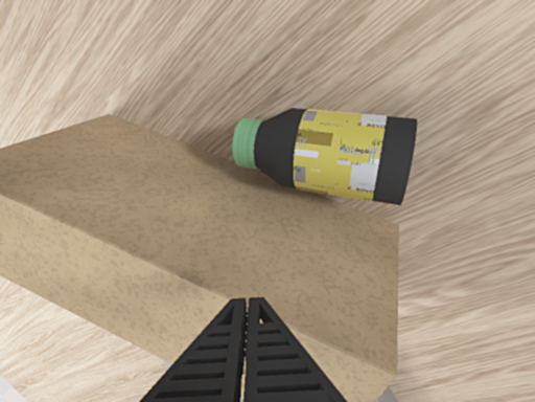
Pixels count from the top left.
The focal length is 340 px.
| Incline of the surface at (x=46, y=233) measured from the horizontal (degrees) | 0 deg |
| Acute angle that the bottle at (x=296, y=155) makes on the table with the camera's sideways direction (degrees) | 1 deg |
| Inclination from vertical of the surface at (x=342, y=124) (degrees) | 27 deg |
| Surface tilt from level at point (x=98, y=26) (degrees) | 0 deg |
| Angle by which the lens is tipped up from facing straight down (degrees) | 33 deg |
